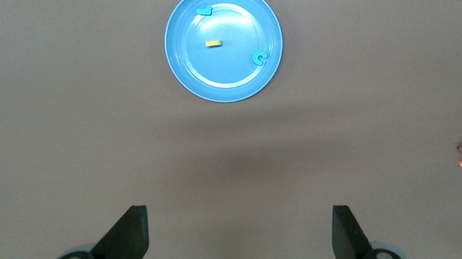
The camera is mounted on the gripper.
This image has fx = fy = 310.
Query: Tell me which way, left or right, the TCP should go for the blue plate @ [180, 61]. Format: JSON
Result: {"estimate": "left"}
Query: would 34 inches of forward travel leave the gripper short of the blue plate @ [180, 61]
Format: JSON
Result: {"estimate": false}
